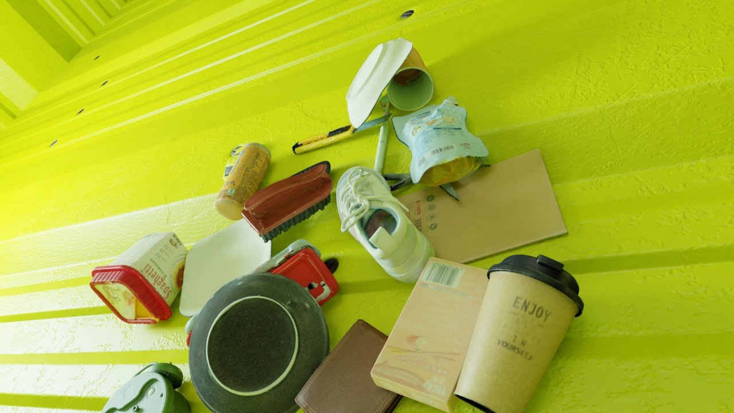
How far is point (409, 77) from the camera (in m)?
0.867
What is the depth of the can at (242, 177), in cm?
94.2
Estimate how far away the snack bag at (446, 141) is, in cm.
75.7
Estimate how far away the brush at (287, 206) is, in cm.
79.4
